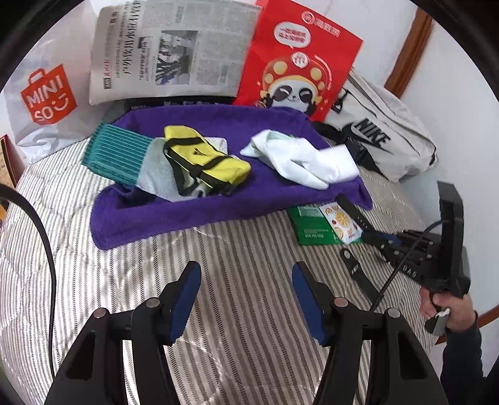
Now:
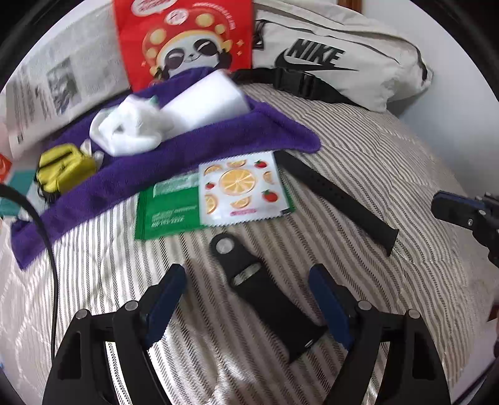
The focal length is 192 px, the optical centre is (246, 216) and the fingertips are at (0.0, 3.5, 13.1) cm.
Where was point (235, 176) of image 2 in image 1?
[340, 216]
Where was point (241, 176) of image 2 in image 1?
[341, 215]
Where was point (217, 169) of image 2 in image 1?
[333, 209]
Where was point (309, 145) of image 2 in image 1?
[367, 206]
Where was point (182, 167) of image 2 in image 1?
[318, 202]
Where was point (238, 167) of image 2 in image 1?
[337, 210]
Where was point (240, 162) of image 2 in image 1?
[336, 206]
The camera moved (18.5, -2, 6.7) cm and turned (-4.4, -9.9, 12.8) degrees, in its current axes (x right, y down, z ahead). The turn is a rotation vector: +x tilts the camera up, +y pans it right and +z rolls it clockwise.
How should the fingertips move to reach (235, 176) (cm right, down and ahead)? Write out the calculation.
In image 1: (340, 216)
Lens distortion: too large to triangulate
Estimated depth ≈ 15.5 cm
Right of the camera = (x - centre x) × depth / focal length = (235 - 246) × 15.5 / 192 = -0.9 cm
Down from the camera = (y - centre y) × depth / focal length = (176 - 216) × 15.5 / 192 = -3.2 cm
From the fingertips = (right, down, depth) - fingertips = (-0.9, -3.2, 15.5) - (0.0, 3.5, 13.1) = (-0.9, -6.7, 2.4) cm
Between the fingers? no
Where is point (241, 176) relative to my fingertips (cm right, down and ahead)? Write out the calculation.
In image 1: (341, 215)
Lens distortion: too large to triangulate
Estimated depth ≈ 15.5 cm
Right of the camera = (x - centre x) × depth / focal length = (241 - 246) × 15.5 / 192 = -0.4 cm
Down from the camera = (y - centre y) × depth / focal length = (176 - 216) × 15.5 / 192 = -3.2 cm
From the fingertips = (right, down, depth) - fingertips = (-0.4, -3.2, 15.5) - (0.0, 3.5, 13.1) = (-0.4, -6.7, 2.4) cm
Between the fingers? no
